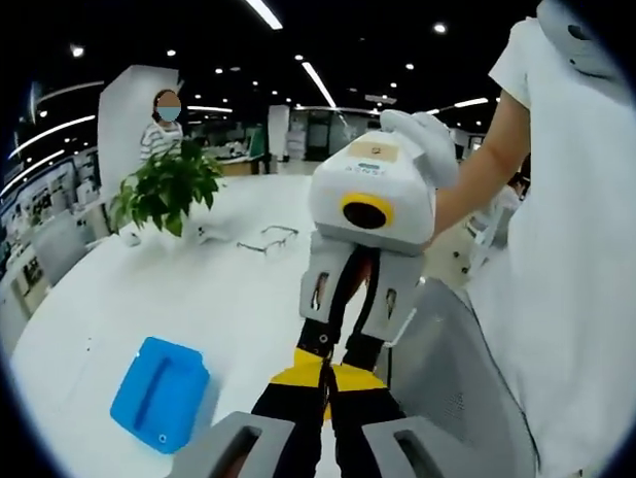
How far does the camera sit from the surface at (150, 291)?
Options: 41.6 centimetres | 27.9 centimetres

41.6 centimetres

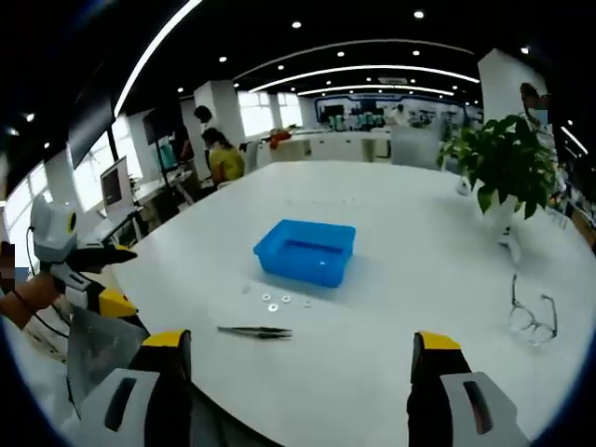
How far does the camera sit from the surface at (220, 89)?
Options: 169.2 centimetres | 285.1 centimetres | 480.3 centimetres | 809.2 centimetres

285.1 centimetres

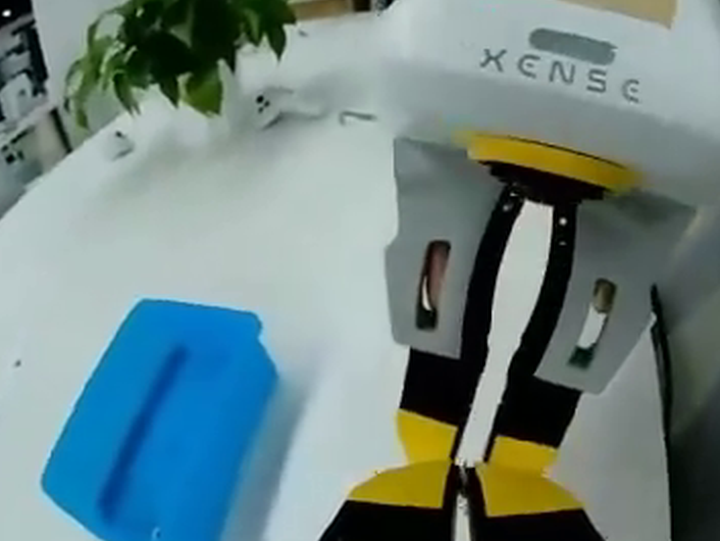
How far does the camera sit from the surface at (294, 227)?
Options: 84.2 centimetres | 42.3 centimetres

42.3 centimetres

